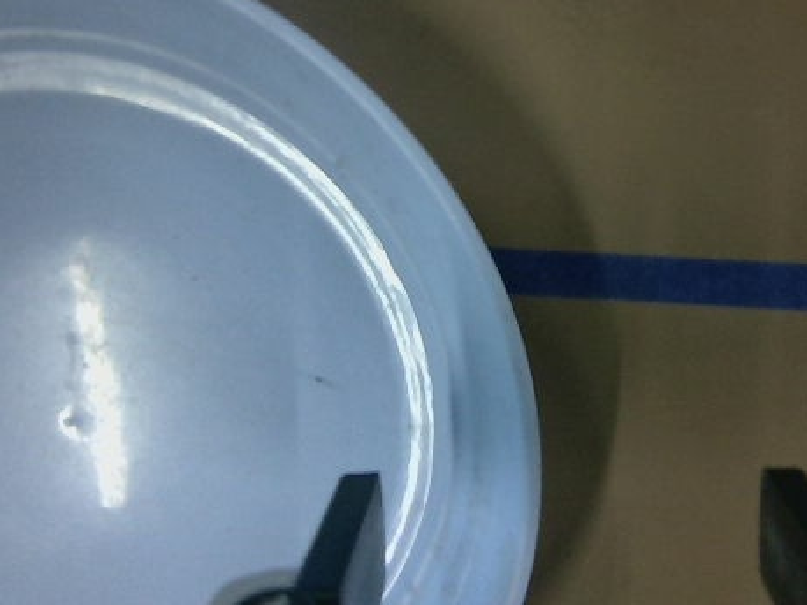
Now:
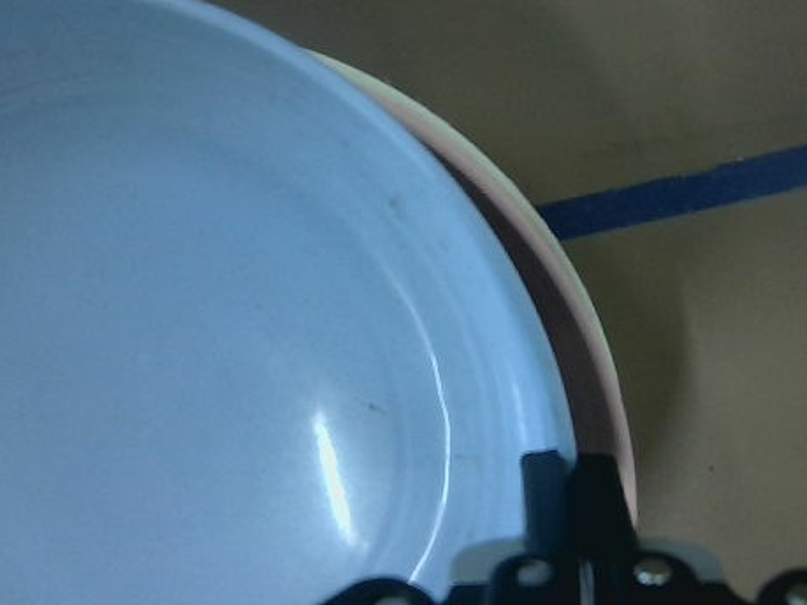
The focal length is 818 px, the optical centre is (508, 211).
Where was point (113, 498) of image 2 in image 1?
out of view
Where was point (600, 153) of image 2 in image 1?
out of view
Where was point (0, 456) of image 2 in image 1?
out of view
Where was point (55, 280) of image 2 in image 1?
out of view
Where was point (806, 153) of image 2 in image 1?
out of view
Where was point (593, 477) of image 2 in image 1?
on the gripper
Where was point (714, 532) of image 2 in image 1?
out of view
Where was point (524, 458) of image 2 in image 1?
on the gripper
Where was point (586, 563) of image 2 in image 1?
on the gripper
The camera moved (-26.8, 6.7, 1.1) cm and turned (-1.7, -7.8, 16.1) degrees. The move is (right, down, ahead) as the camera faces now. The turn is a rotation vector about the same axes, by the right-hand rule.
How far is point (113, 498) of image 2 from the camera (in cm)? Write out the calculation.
Same point in image 1: out of view, so can't triangulate
Depth by eye: about 20.6 cm
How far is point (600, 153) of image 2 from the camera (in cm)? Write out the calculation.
Same point in image 1: out of view, so can't triangulate
Depth by eye: about 19.8 cm
